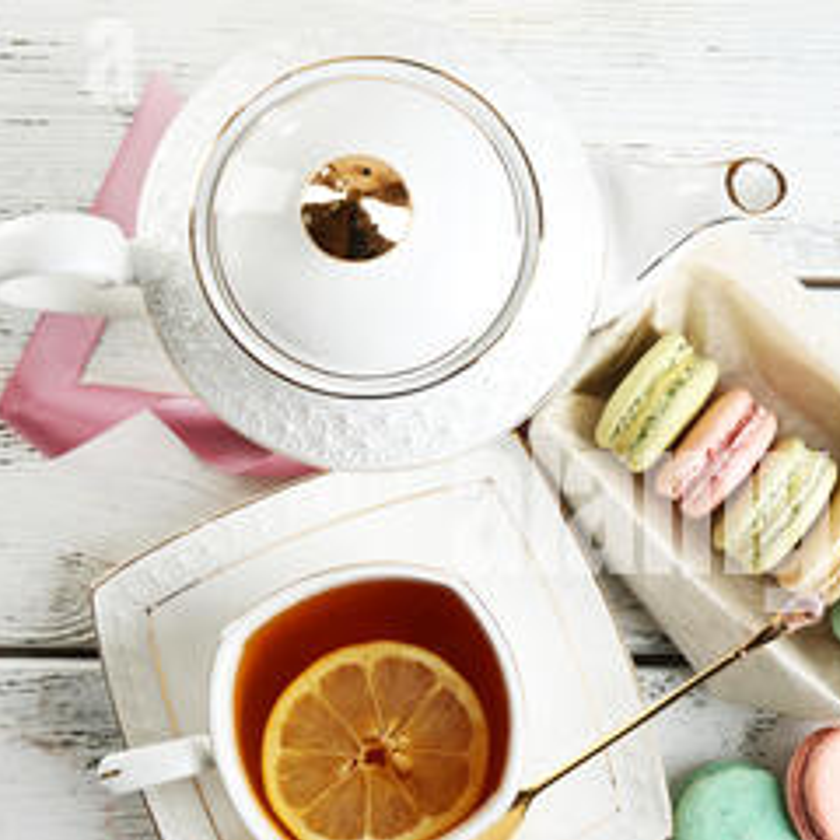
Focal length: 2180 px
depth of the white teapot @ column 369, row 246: 48.5 centimetres
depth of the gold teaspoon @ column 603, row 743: 59.5 centimetres
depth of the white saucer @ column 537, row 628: 63.8 centimetres
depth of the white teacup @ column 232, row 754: 57.9 centimetres
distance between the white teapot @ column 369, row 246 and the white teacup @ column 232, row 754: 16.0 centimetres
